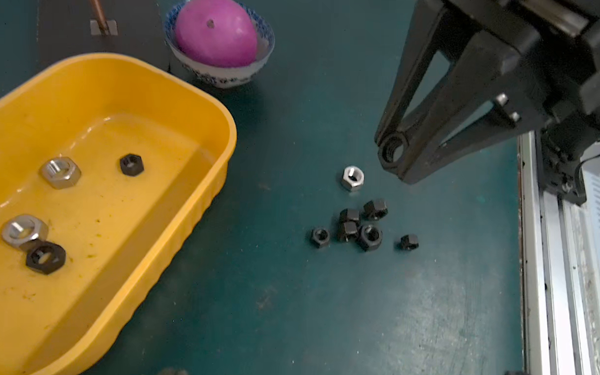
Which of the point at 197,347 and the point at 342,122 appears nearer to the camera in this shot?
the point at 197,347

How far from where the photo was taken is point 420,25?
0.542 ft

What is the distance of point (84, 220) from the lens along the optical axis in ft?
1.002

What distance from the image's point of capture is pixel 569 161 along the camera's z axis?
433mm

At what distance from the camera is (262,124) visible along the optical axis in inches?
15.57

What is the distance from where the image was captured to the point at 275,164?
1.208ft

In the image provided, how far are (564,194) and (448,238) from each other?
0.206m

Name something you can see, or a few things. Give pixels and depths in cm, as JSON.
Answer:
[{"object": "box", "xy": [230, 132], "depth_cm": 30.1}]

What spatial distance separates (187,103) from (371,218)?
21.2 centimetres

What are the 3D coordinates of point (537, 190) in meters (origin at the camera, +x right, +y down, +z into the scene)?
(0.326, 0.003, 0.411)

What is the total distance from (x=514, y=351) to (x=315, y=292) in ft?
0.680

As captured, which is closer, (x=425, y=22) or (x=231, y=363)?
(x=425, y=22)

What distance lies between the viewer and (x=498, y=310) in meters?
0.316

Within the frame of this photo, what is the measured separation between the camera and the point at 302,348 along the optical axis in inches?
10.76

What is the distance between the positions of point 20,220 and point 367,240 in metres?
0.286

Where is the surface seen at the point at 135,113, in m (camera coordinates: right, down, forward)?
(-0.163, -0.069, 0.366)

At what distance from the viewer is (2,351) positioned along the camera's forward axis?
0.249 metres

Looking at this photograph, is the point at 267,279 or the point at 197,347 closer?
the point at 197,347
